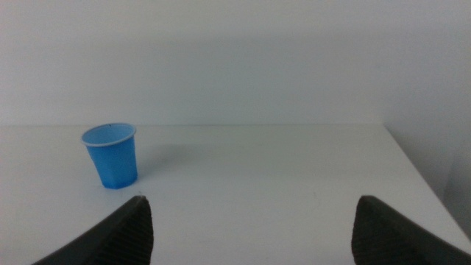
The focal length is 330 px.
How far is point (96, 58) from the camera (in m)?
0.62
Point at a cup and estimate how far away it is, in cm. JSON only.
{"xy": [111, 155], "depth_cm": 44.3}
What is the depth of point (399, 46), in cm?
57.2
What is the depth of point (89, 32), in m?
0.60
